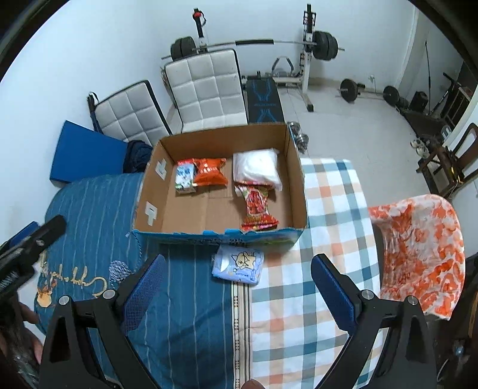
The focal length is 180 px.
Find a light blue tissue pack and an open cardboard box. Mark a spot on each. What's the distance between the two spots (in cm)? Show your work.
Light blue tissue pack: pixel (239, 265), depth: about 35.6 cm
Open cardboard box: pixel (295, 179), depth: about 37.0 cm
Offset in the image plane: about 21.0 cm
Depth offset = 37.0 - 35.6 = 1.4 cm
Distance = sqrt(offset in the image plane^2 + depth offset^2) = sqrt(21.0^2 + 1.4^2) = 21.0 cm
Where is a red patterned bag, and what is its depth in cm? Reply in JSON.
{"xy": [256, 209], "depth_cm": 38.1}
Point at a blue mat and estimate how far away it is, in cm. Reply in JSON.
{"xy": [84, 152], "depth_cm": 64.3}
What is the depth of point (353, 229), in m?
0.377
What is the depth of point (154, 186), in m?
0.420
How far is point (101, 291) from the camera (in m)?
0.378
